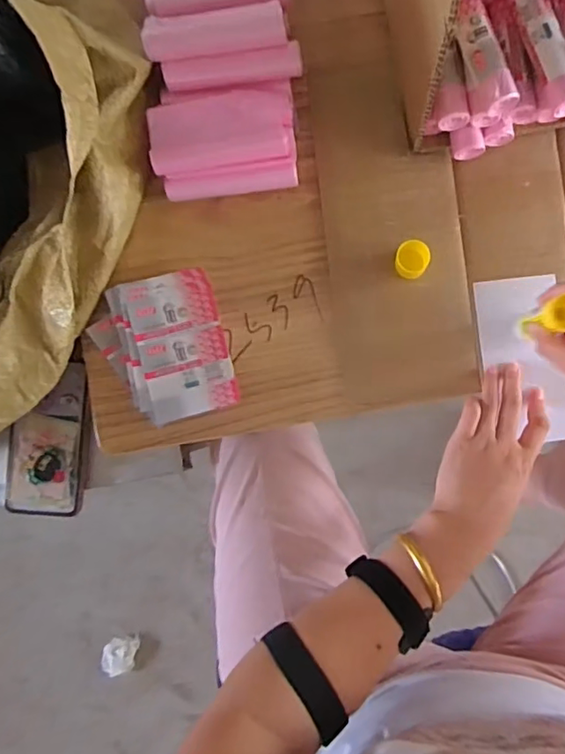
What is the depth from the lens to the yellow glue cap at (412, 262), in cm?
51.8
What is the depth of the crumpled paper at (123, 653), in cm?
107.8
